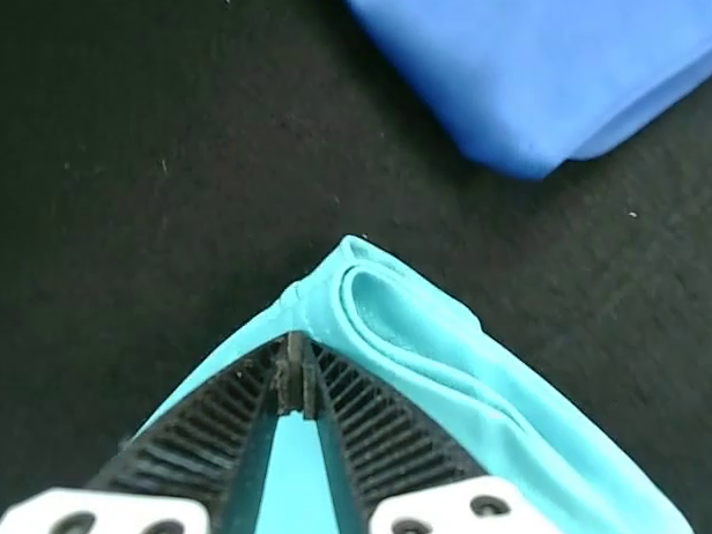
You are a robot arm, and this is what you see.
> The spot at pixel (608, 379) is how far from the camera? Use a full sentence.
The spot at pixel (608, 379) is at a depth of 16.7 centimetres.
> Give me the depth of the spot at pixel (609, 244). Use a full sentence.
Along the camera's viewing axis, the spot at pixel (609, 244) is 17.7 centimetres out.
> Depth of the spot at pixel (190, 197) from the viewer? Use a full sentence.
In camera coordinates, the spot at pixel (190, 197) has a depth of 20.5 centimetres.
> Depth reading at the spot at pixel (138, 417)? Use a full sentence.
The spot at pixel (138, 417) is at a depth of 18.9 centimetres.
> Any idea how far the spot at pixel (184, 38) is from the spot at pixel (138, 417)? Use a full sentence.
The Euclidean distance from the spot at pixel (184, 38) to the spot at pixel (138, 417) measures 15.4 centimetres.
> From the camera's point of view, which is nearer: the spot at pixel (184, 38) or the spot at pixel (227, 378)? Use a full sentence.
Comparing the spot at pixel (184, 38) and the spot at pixel (227, 378), the smaller distance from the camera belongs to the spot at pixel (227, 378).
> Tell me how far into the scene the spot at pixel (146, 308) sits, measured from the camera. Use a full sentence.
In camera coordinates, the spot at pixel (146, 308) has a depth of 19.7 centimetres.
